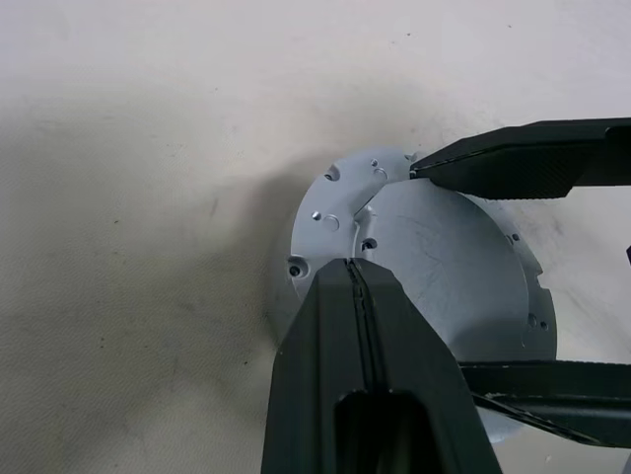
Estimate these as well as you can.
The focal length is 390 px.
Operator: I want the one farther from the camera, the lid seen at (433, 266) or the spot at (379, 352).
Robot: the lid seen at (433, 266)
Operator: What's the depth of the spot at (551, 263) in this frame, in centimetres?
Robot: about 19.3 cm
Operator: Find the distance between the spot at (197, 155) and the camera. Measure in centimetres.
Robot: about 14.0 cm
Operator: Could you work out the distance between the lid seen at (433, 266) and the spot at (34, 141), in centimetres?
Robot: about 13.0 cm
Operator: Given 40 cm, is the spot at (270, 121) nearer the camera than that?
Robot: yes
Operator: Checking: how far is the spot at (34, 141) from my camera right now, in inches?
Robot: about 4.8 in
